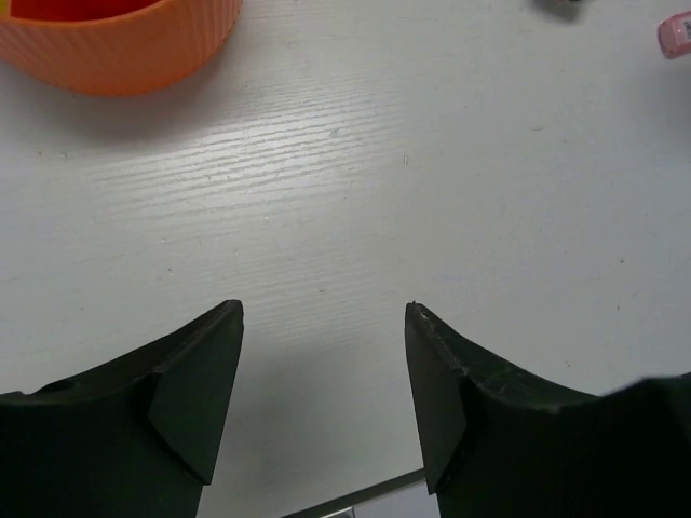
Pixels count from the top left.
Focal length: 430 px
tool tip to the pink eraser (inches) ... 14.0
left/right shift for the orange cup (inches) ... 3.0 to the left
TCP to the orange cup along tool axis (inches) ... 3.8
